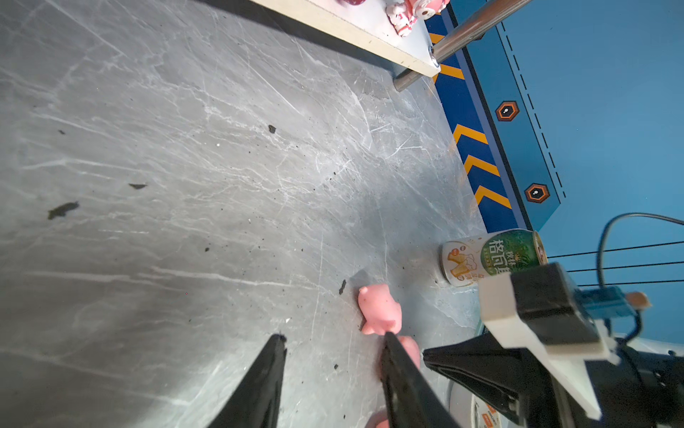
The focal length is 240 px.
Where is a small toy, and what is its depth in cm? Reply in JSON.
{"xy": [381, 309], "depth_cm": 20.6}
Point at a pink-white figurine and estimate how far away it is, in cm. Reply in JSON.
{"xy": [409, 16], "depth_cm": 26.1}
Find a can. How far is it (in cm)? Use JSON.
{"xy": [476, 257], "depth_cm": 31.7}
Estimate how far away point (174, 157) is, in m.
0.14
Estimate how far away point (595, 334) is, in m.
0.12
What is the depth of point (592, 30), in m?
0.47
